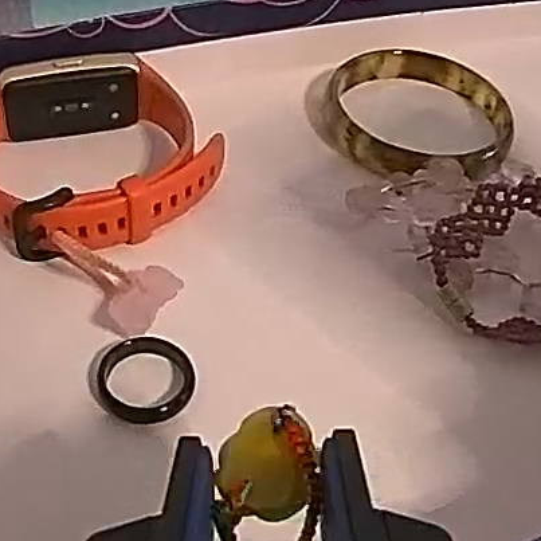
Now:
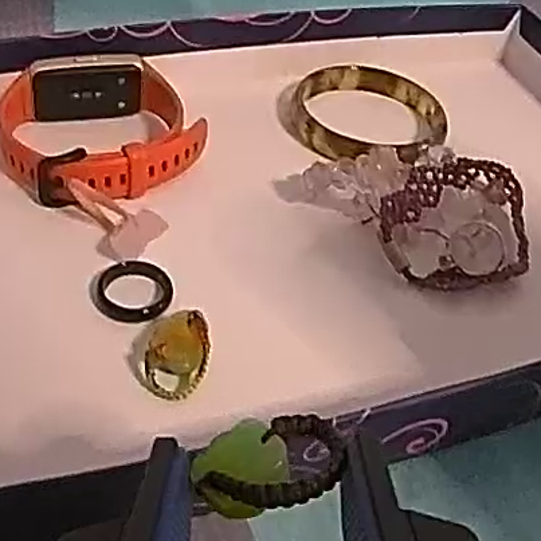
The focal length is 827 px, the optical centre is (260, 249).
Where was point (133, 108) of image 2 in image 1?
[130, 118]
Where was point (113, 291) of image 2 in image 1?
[117, 381]
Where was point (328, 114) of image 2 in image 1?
[370, 116]
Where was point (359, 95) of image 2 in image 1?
[403, 86]
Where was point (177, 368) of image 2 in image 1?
hidden
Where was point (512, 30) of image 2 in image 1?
out of view
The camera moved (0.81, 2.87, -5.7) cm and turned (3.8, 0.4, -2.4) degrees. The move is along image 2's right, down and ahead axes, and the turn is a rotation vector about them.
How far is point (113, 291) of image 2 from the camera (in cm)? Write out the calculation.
Same point in image 1: (117, 381)
Lens distortion: small
Without the rotation = (117, 381) rotated by (-3.8, -0.4, 2.4) degrees = (103, 432)
Parallax in y = 432 − 291 = 141 px
Pixels from centre = 432 − 249 = 183 px
Depth = (focal length × move down − pixels from centre × move ahead) ÷ parallax = (827 × 2.87 − 183 × (-5.7)) ÷ 141 = (2373.49 − (-1043.1)) ÷ 141 = 3416.59 ÷ 141 = 24.2 cm
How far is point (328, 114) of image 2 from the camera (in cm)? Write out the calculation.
Same point in image 1: (370, 116)
Lens distortion: small
Without the rotation = (370, 116) rotated by (-3.8, -0.4, 2.4) degrees = (368, 176)
Parallax in y = 176 − 114 = 62 px
Pixels from centre = 176 − 249 = -73 px
Depth = (focal length × move down − pixels from centre × move ahead) ÷ parallax = (827 × 2.87 − (-73) × (-5.7)) ÷ 62 = (2373.49 − 416.1) ÷ 62 = 1957.39 ÷ 62 = 31.6 cm
